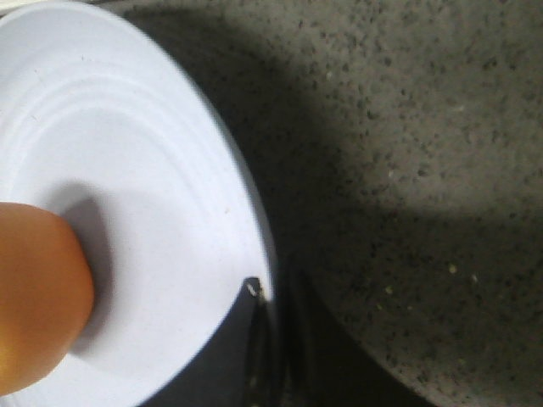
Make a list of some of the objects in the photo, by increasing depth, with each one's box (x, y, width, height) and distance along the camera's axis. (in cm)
orange fruit: [0, 203, 94, 192]; 15.0 cm
white plate: [0, 3, 274, 404]; 17.1 cm

